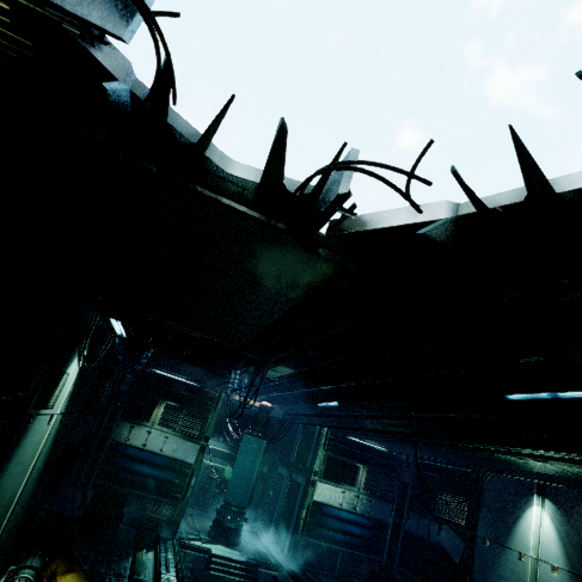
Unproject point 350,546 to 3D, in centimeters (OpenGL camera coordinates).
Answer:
(194, -843, -1204)

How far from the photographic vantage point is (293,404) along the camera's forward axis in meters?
13.4

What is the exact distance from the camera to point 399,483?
12764 mm

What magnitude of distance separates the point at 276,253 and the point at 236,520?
40.6 feet

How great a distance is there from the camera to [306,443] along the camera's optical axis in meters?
13.6

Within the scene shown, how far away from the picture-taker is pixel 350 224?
7.66 feet

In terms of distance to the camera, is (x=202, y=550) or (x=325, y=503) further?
(x=325, y=503)

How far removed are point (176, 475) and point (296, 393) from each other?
446 cm

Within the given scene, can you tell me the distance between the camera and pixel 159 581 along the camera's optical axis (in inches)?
290

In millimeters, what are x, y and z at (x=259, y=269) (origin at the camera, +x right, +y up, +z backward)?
(-244, 152, -2904)

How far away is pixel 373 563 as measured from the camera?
12.1 meters

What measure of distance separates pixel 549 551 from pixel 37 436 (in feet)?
33.9

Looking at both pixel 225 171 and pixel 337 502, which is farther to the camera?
pixel 337 502

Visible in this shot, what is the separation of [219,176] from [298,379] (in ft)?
23.3

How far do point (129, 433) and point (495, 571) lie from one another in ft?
33.7

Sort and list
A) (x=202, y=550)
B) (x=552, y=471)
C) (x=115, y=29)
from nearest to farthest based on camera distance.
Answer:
(x=115, y=29)
(x=552, y=471)
(x=202, y=550)

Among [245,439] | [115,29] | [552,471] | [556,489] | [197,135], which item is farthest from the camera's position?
[245,439]

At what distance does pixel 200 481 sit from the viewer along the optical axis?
46.8 ft

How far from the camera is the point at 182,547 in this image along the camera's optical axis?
1038 centimetres

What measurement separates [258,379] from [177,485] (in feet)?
19.8

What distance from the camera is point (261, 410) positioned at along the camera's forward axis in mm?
13579

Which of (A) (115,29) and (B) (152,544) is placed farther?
(B) (152,544)

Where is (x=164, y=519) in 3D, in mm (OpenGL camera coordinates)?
(-3703, -6645, -10505)
